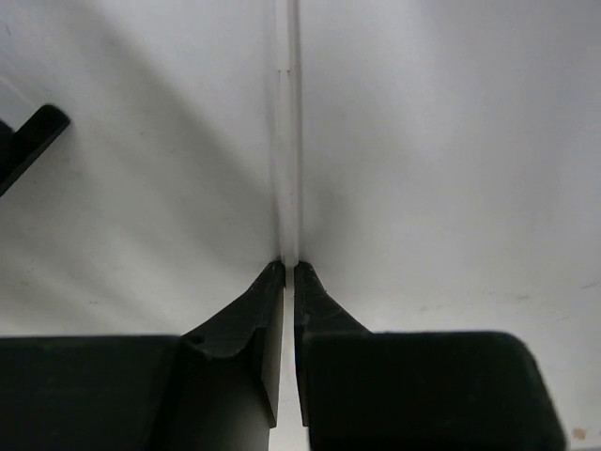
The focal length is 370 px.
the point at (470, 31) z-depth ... 8.6 cm
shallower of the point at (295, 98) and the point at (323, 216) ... the point at (295, 98)
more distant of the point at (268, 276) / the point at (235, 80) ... the point at (268, 276)
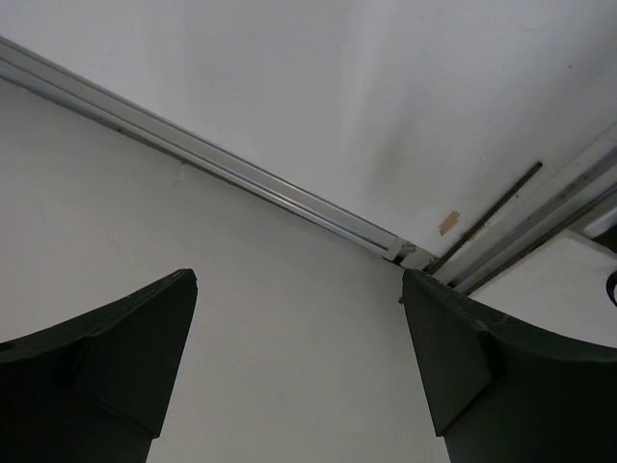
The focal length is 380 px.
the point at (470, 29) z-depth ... 18.0 cm
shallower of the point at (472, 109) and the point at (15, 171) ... the point at (472, 109)
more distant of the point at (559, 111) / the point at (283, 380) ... the point at (283, 380)
